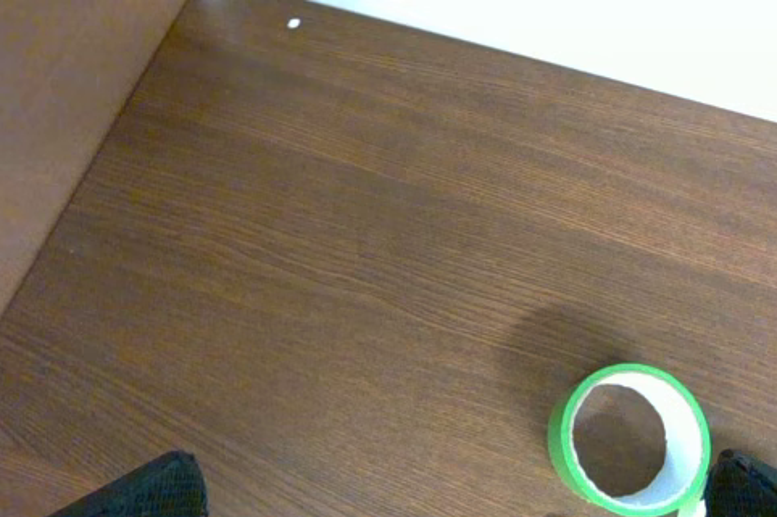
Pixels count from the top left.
Based on this wrist cam shot, is the tape roll @ <677, 482> left of where the TCP is now? Return a boolean.
False
Give the vertical distance between the gripper's pointing direction and the tape roll @ <677, 482> in the hand-mounted camera view. Report lengths in cm. Reply in plain English.
Moving 17.4 cm down aligns it.
